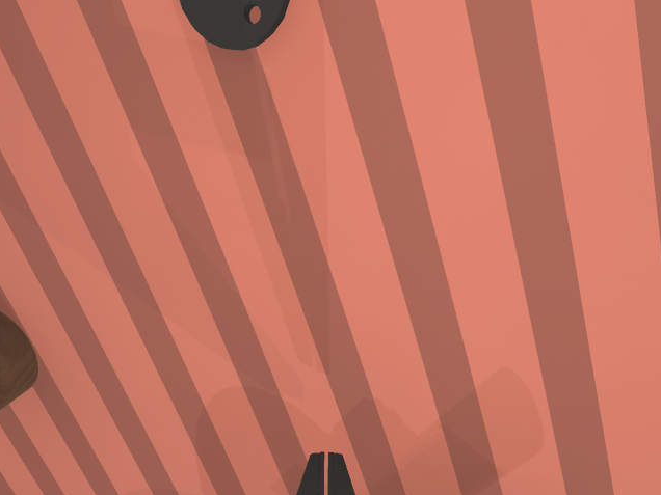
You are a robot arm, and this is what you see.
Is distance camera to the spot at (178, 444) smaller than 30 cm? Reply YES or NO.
YES
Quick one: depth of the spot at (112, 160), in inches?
4.7 in
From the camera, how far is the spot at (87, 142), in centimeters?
12.0 cm
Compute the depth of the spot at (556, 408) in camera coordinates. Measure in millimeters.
113 mm
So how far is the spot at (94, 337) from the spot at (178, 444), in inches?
1.9 in
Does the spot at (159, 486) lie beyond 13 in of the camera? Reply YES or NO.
NO
